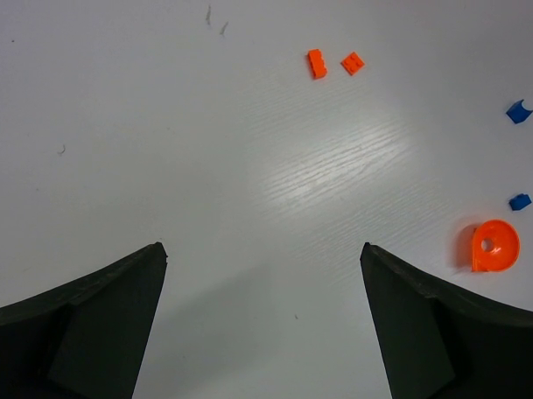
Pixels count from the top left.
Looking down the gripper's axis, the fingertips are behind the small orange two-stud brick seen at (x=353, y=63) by 22.2 centimeters.
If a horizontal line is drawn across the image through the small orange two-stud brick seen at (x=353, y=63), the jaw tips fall below it.
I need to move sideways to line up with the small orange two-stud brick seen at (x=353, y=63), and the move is 7.8 centimeters right.
